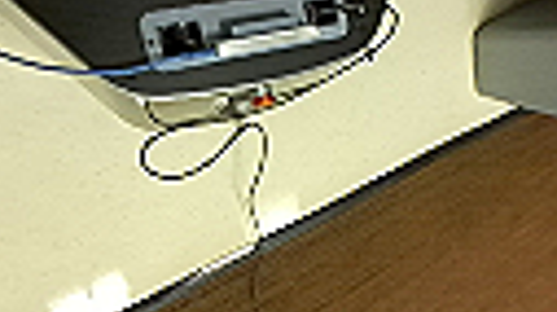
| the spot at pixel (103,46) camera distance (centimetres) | 37.2 |
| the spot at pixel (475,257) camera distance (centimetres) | 129.1 |
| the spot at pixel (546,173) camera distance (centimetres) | 132.2 |
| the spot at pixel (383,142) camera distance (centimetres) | 98.1 |
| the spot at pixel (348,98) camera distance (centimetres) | 90.2 |
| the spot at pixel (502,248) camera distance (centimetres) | 134.1 |
